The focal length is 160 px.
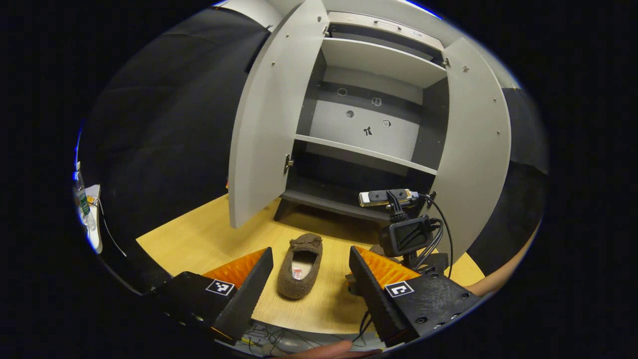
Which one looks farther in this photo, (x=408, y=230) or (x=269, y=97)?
(x=269, y=97)

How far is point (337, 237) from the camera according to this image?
49.8 centimetres

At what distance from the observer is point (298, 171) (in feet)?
2.211

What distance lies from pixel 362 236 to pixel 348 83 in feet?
2.363

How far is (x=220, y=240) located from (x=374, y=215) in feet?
1.499

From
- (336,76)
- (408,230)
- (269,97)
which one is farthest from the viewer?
(336,76)

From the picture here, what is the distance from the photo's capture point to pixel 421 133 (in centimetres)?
55.4

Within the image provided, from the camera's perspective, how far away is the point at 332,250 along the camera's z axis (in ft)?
1.415

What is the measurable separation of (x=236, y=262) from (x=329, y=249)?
380 mm

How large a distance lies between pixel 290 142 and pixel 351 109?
1.194ft

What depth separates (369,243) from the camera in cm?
48.9

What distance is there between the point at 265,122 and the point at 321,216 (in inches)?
18.53

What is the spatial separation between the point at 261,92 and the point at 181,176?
741 mm

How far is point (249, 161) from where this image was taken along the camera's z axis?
0.256 metres

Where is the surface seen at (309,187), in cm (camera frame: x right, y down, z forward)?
(-3.2, 2.3, 58.8)

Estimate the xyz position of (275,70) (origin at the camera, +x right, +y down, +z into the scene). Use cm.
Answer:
(-7.7, -23.2, 21.7)

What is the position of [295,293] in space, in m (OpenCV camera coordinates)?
(-0.041, 0.227, 0.217)

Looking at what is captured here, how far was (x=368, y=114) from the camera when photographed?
1.996 ft

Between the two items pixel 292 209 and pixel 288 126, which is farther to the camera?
pixel 292 209

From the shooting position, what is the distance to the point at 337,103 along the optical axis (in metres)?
0.608

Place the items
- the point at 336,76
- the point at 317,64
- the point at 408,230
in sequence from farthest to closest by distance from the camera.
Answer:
the point at 336,76
the point at 317,64
the point at 408,230

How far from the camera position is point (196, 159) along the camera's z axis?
65.0 centimetres

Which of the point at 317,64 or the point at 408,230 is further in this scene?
the point at 317,64
